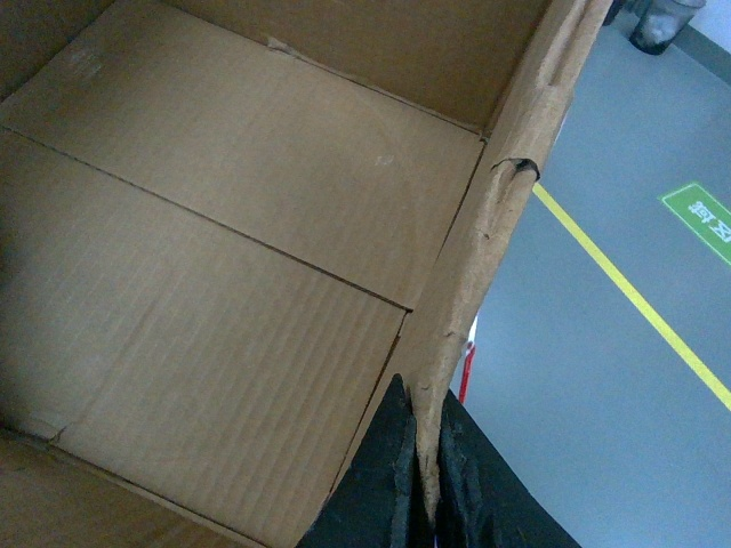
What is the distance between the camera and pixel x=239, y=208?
Roughly 11.3 inches.
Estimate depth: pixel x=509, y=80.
Roughly 10.3 inches.
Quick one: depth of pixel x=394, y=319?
Roughly 10.6 inches.
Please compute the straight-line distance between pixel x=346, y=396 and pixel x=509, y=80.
Roughly 7.9 inches.
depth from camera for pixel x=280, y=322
Roughly 10.4 inches.
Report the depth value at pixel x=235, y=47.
Roughly 13.1 inches.
